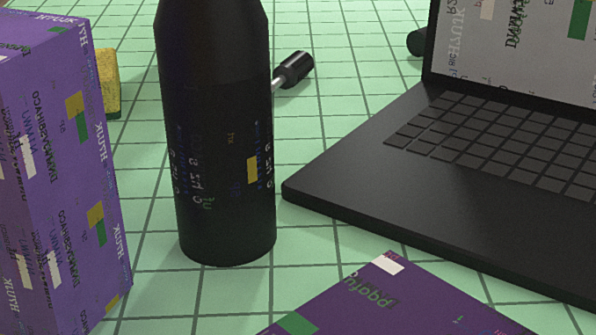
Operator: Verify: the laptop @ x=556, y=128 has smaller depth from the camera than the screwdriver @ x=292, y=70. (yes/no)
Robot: yes
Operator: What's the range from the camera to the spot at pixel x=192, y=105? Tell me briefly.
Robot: Close to 14.5 in.
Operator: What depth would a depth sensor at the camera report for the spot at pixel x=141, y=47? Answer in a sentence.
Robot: The camera is 29.1 in from the spot at pixel x=141, y=47.
